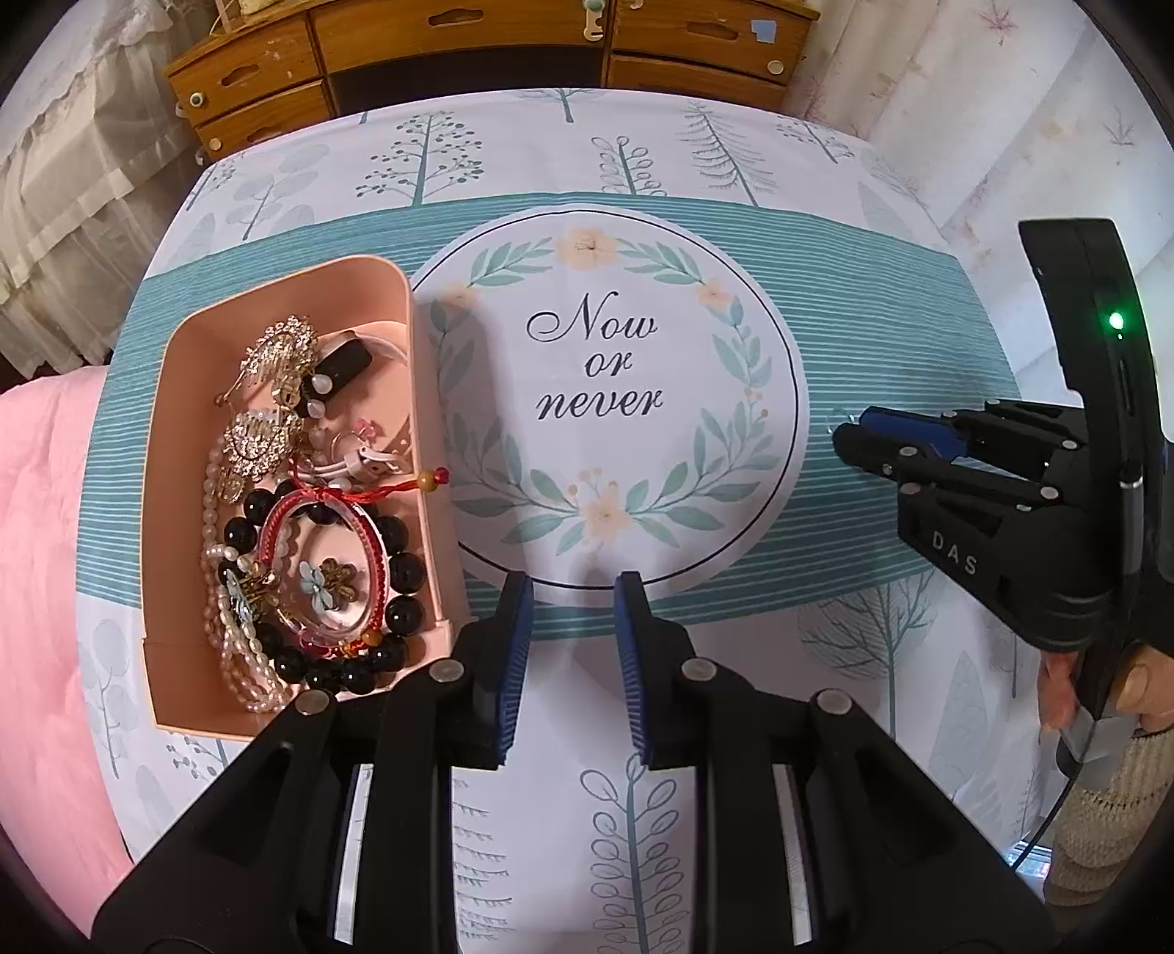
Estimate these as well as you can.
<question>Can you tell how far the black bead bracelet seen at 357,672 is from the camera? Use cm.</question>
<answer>14 cm.</answer>
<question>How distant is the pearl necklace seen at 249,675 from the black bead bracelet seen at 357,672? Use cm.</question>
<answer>6 cm.</answer>
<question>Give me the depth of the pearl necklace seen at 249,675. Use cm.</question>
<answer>14 cm.</answer>
